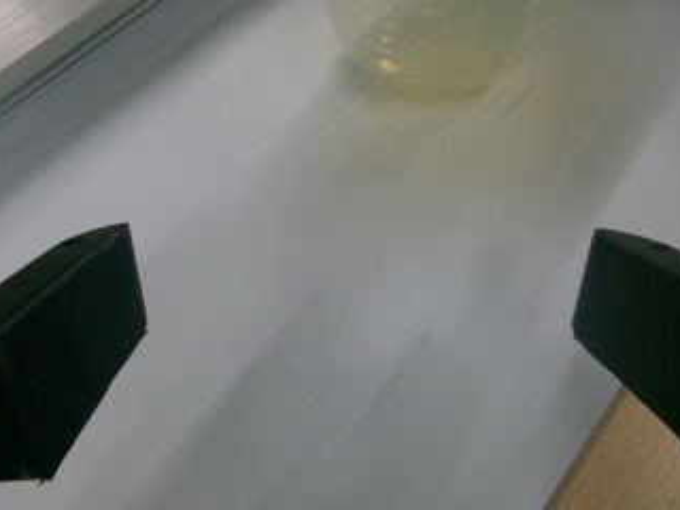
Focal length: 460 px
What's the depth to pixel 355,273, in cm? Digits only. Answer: 14.1
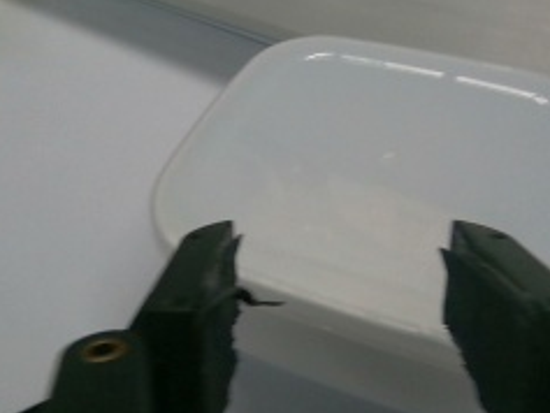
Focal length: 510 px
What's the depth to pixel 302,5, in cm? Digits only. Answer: 31.0
